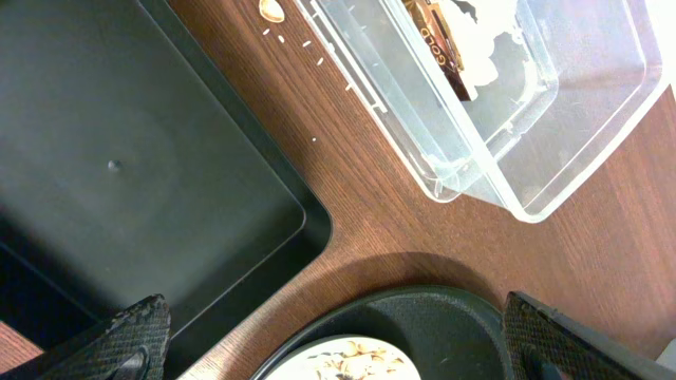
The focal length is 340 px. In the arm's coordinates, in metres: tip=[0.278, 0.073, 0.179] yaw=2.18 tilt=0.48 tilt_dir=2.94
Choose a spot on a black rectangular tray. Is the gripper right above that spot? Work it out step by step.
Black rectangular tray: pixel (161, 204)
Going straight down, the gripper lands at: (253, 202)
Error right in the image ≈ -0.066 m
Error up in the image ≈ 0.001 m
Image right, in the arm's axes = (cos(yaw), sin(yaw)) = (cos(2.18), sin(2.18)) = (-0.572, 0.820)
Image up, in the arm's axes = (-sin(yaw), cos(yaw)) = (-0.820, -0.572)
Move = error right * image right + error up * image up = -0.066 * (-0.572, 0.820) + 0.001 * (-0.820, -0.572) = (0.037, -0.055) m
Goal = tip + move = (0.278, 0.073) + (0.037, -0.055) = (0.315, 0.018) m
Distance to move = sqrt(0.037^2 + (-0.055)^2) = 0.066 m
Lined up (within 0.02 m)? 0.066 >= 0.02, so no
